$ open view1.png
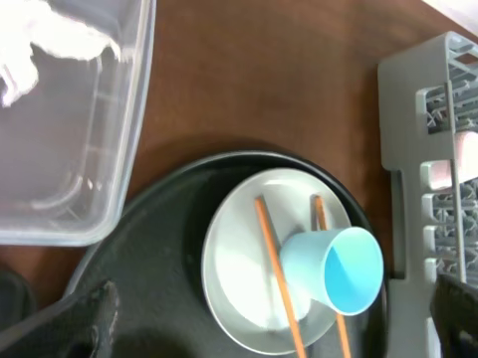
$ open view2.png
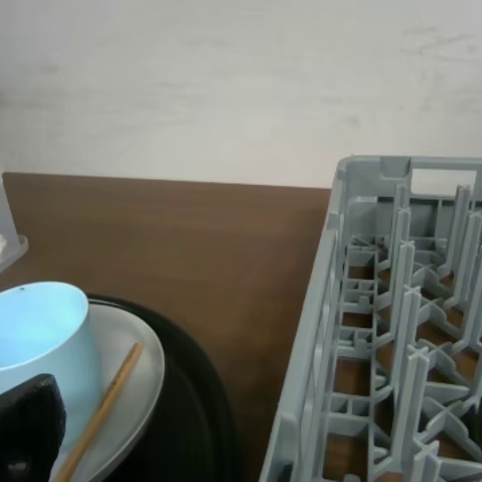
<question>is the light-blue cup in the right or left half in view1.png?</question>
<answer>right</answer>
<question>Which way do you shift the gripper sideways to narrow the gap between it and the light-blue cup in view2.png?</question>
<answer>left</answer>
